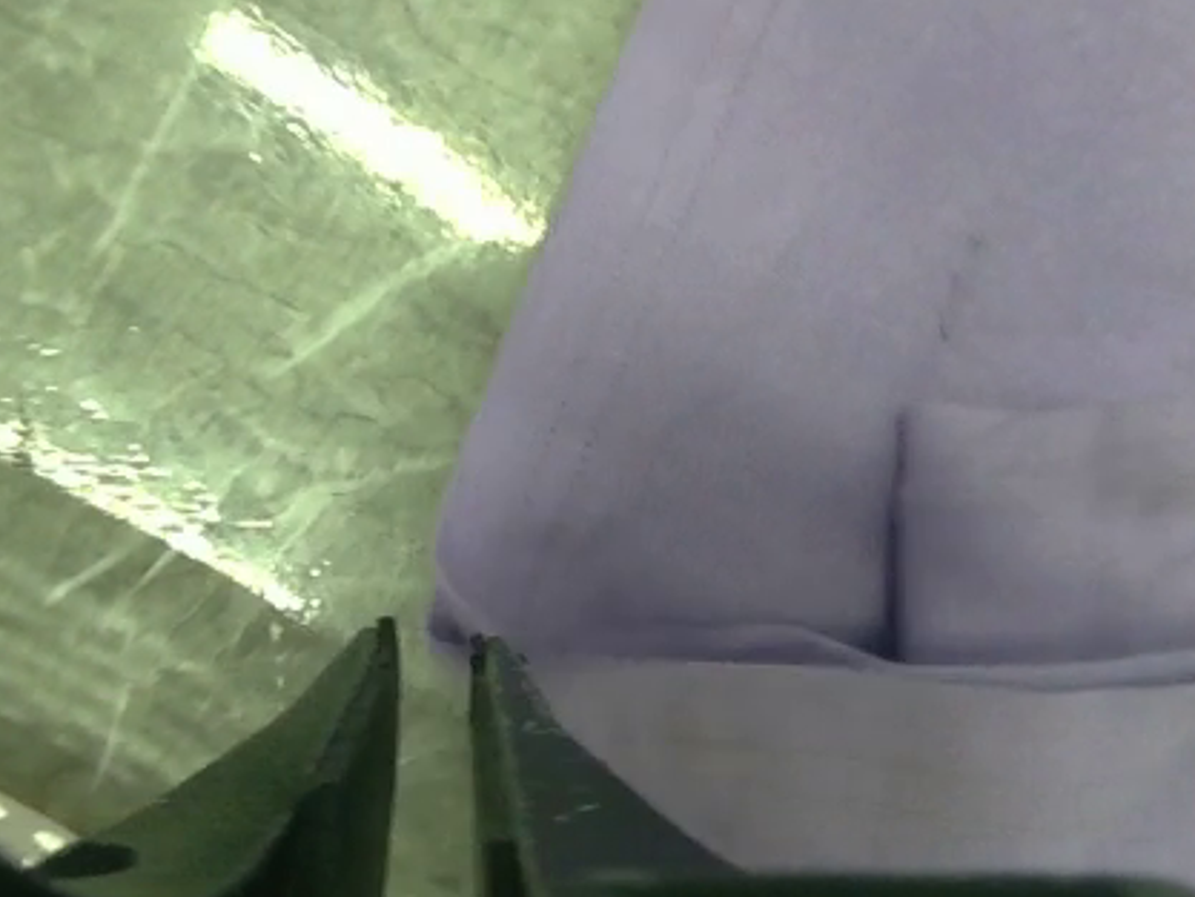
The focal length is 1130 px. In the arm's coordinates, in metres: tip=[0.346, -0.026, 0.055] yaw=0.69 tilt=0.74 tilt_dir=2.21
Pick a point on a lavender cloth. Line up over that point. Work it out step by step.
Lavender cloth: pixel (949, 371)
Where the gripper would land: (432, 591)
Offset right in the picture ≈ 0.085 m
Offset up in the picture ≈ 0.039 m
Picture right, in the arm's axes = (cos(yaw), sin(yaw)) = (cos(0.69), sin(0.69)) = (0.771, 0.637)
Picture up, in the arm's axes = (-sin(yaw), cos(yaw)) = (-0.637, 0.771)
Move = offset right × picture right + offset up × picture up = 0.085 × (0.771, 0.637) + 0.039 × (-0.637, 0.771) = (0.041, 0.084) m
Target = tip + move = (0.346, -0.026) + (0.041, 0.084) = (0.387, 0.058) m
Distance to move = √(0.041² + 0.084²) = 0.093 m
Already lined up (within 0.02 m)? 0.093 ≥ 0.02, so no
